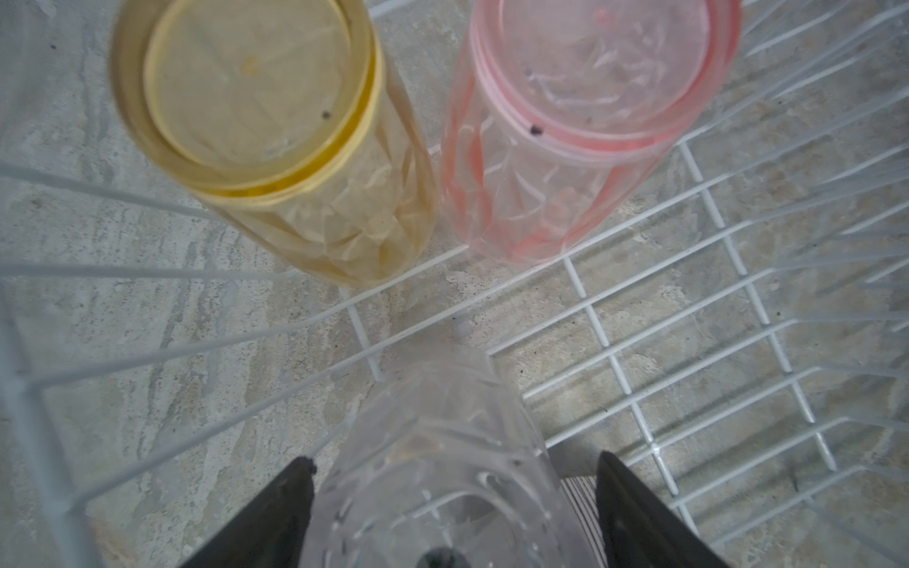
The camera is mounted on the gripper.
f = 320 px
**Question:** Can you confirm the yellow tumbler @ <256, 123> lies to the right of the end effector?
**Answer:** no

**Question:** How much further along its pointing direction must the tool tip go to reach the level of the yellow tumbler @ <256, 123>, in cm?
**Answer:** 2.3 centimeters

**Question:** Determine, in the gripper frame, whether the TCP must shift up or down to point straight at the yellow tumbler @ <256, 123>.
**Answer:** up

